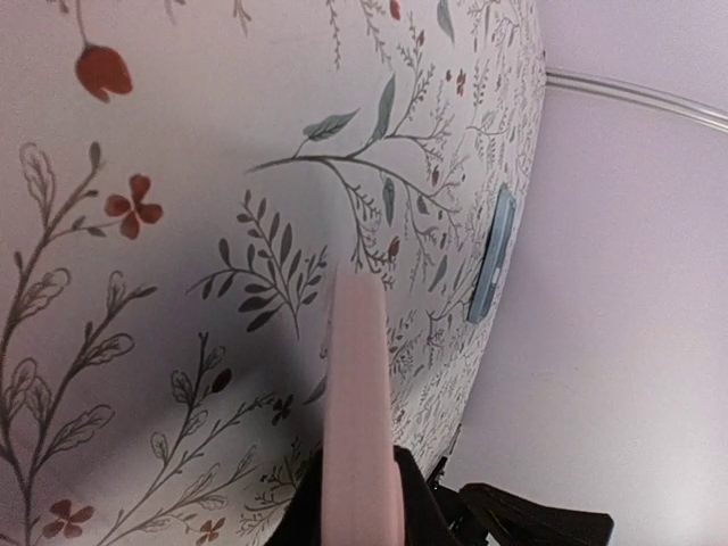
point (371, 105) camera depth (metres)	0.129
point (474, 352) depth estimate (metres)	0.566
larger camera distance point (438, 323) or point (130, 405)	point (438, 323)
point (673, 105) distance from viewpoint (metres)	0.515
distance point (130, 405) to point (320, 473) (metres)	0.046
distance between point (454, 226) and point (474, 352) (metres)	0.360
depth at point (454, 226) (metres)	0.260
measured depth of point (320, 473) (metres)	0.079
